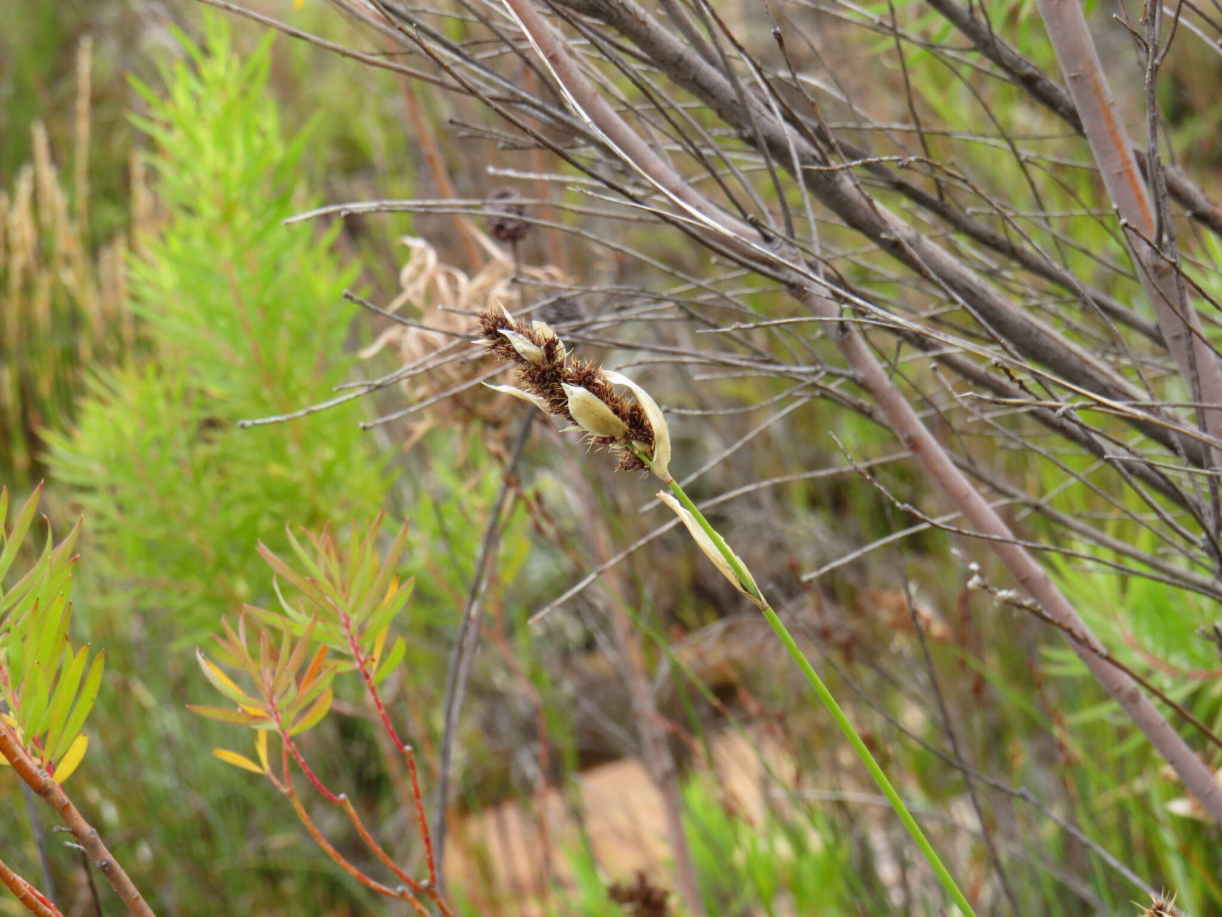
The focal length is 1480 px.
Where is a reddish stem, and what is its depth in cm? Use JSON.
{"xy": [398, 744], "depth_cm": 40.7}
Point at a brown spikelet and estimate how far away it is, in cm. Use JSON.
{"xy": [564, 375], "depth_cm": 35.7}
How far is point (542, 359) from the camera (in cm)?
35.6
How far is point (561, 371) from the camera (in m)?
0.358
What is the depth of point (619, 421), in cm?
35.5
